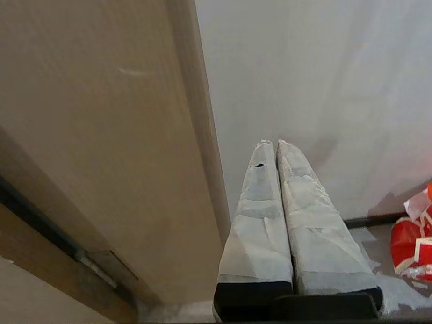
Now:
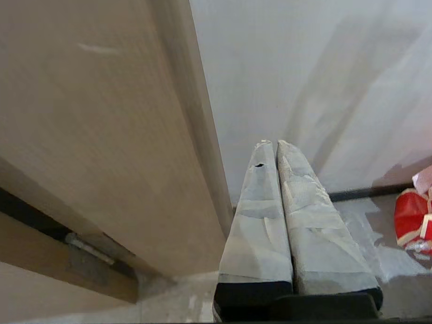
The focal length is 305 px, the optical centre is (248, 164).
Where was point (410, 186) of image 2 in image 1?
[404, 214]
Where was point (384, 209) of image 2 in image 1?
[380, 238]
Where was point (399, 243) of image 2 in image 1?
[396, 271]
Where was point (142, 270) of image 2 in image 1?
[143, 297]
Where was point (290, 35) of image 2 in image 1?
[283, 71]
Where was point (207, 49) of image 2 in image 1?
[212, 83]
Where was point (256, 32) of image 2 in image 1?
[254, 69]
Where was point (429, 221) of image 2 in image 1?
[421, 245]
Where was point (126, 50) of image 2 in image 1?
[153, 72]
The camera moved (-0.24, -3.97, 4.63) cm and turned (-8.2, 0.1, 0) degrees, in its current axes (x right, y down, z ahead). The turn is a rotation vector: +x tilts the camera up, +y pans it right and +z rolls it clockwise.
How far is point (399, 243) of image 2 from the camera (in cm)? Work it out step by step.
Match in image 1: (396, 271)
Lens distortion: small
Corrected for the turn = (396, 271) rotated by (8.2, -0.1, 0) degrees = (390, 224)
Parallax in y = 224 - 243 = -19 px
Pixels from centre = 224 - 164 = 60 px
Depth = (focal length * move down - pixels from centre * move ahead) / parallax = (305 * (-3.97) - 60 * 4.63) / (-19) = (-1210.85 - 277.8) / (-19) = -1488.65 / (-19) = 78.4 cm
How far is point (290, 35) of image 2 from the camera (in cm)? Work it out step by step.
Match in image 1: (283, 71)
Lens distortion: small
Corrected for the turn = (283, 71) rotated by (8.2, -0.1, 0) degrees = (284, 21)
Parallax in y = 21 - 35 = -14 px
Pixels from centre = 21 - 164 = -143 px
Depth = (focal length * move down - pixels from centre * move ahead) / parallax = (305 * (-3.97) - (-143) * 4.63) / (-14) = (-1210.85 - (-662.09)) / (-14) = -548.76 / (-14) = 39.2 cm
